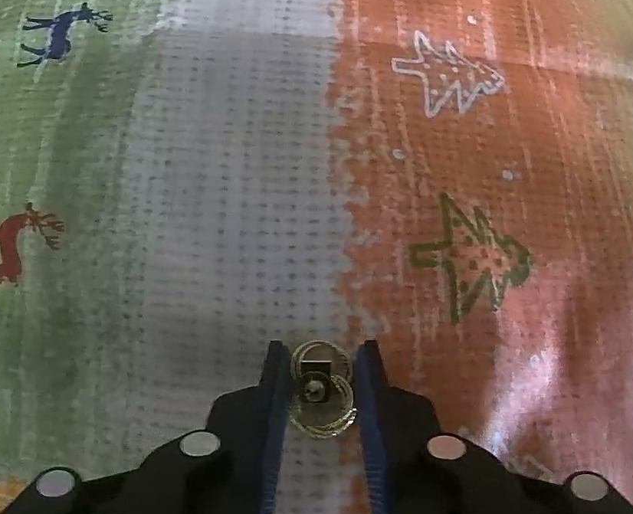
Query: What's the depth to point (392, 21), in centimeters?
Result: 15.6 cm
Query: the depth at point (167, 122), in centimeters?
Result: 13.7 cm
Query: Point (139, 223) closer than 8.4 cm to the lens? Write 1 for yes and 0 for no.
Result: 0
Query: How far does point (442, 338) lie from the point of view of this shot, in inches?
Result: 5.0 in
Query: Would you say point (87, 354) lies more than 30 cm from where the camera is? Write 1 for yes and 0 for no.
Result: 0
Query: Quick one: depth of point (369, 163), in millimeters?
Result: 140 mm
